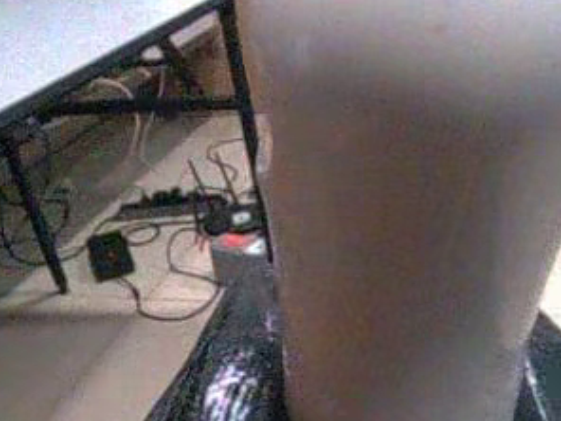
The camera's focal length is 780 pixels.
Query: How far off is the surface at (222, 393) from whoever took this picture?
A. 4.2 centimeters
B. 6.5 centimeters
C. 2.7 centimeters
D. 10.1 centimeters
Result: B
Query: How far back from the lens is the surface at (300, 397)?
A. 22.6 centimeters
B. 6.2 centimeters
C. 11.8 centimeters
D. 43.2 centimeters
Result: B
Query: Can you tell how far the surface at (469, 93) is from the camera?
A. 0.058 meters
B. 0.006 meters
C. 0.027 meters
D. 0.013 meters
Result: A
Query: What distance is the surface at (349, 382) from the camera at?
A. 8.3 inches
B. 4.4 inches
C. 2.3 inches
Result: C
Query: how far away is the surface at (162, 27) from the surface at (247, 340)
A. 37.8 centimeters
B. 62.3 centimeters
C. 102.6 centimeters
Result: C
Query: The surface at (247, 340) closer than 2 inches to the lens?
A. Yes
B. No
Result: B
